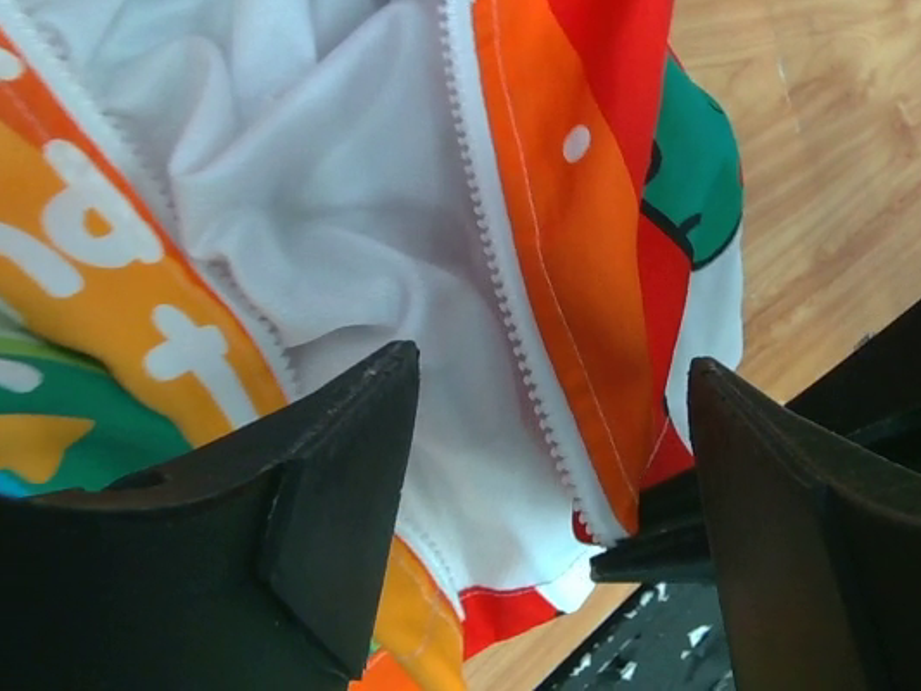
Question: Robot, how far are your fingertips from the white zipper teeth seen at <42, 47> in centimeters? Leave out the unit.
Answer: 13.0

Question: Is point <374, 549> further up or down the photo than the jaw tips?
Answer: down

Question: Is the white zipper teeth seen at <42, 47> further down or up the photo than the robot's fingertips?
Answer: up

